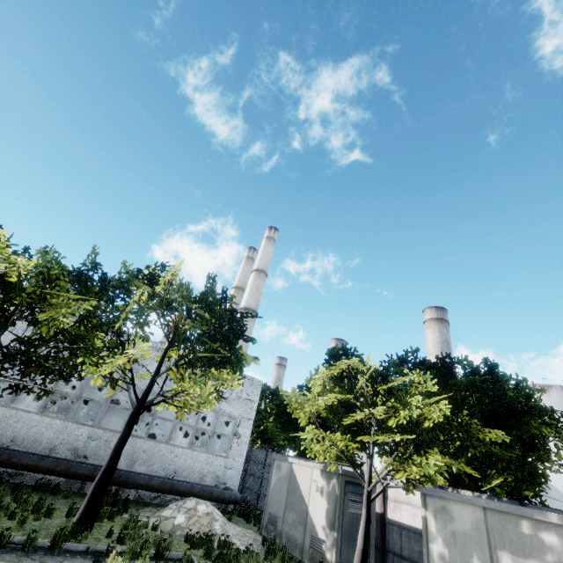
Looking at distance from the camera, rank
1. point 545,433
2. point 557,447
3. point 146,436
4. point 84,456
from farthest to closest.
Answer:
point 146,436
point 84,456
point 545,433
point 557,447

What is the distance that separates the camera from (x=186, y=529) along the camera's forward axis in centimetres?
1145

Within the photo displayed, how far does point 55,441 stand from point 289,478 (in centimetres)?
1183

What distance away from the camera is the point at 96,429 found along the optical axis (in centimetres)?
1506

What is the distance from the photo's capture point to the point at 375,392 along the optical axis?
9.20 meters

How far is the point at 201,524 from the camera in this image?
11.7 meters

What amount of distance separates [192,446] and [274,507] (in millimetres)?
15781

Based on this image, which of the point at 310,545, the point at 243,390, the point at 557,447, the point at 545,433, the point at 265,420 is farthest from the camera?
the point at 265,420

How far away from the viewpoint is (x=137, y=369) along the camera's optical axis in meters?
17.1

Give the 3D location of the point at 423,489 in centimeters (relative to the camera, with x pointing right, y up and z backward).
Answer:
(442, -648, -877)

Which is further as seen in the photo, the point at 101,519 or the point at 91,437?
the point at 91,437

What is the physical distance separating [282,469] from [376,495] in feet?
21.2

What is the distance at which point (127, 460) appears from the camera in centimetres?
1529

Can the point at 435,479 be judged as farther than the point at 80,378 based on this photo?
No

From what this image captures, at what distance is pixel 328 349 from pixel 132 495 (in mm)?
13506

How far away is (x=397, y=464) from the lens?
9539 millimetres

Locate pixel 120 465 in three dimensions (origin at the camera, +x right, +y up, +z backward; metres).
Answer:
(-8.63, -9.86, -15.05)

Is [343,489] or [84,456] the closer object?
[343,489]

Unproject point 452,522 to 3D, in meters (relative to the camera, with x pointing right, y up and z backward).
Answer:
(4.79, -6.76, -7.88)

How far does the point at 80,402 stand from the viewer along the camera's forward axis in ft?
78.6

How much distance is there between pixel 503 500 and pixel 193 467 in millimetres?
15194

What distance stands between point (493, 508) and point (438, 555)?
7.07ft

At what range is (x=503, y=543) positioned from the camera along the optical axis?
688cm
